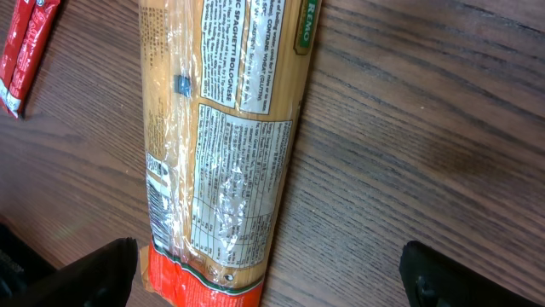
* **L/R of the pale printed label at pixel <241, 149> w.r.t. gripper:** left
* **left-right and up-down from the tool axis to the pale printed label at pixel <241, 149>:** left: 1.2cm, up: 2.4cm
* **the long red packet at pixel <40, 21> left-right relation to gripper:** left
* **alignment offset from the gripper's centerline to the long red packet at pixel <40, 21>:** left: 15.1cm, up: 7.4cm
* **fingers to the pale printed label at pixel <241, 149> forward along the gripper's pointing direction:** 3.5cm
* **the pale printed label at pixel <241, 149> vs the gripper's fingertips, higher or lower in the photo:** higher
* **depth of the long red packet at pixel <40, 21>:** 17.9cm
